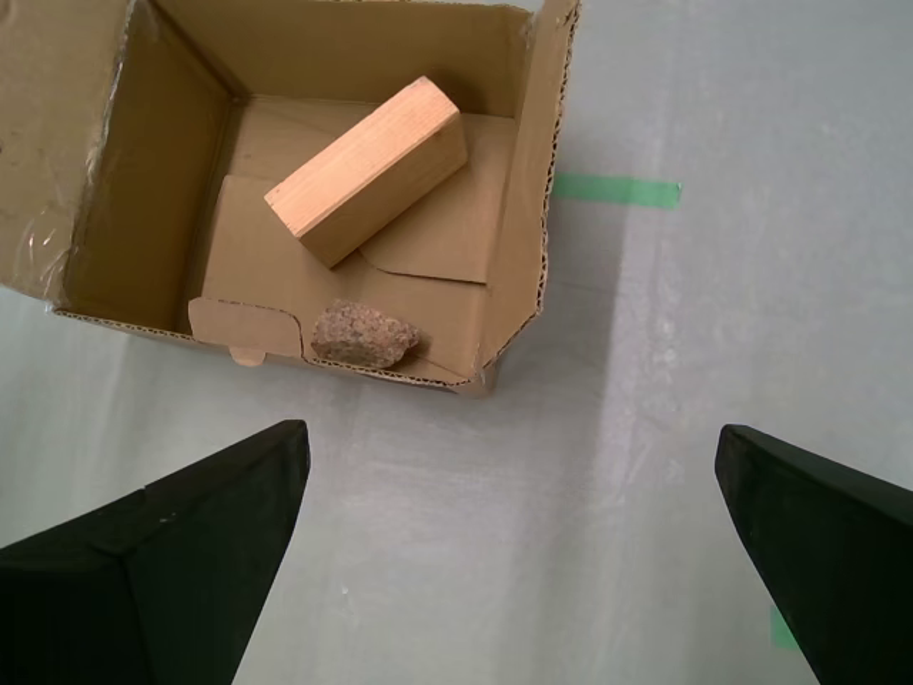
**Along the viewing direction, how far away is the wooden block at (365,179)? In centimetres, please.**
Depth: 33.1 cm.

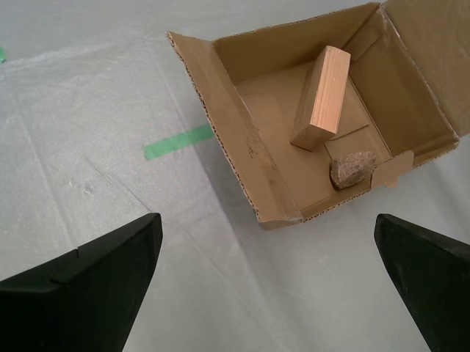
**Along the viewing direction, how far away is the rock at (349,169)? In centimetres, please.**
Depth: 38.4 cm.

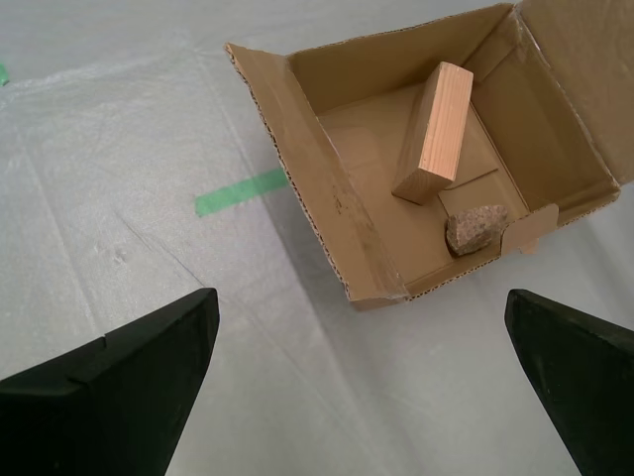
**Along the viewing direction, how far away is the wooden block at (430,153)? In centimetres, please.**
Depth: 34.7 cm.

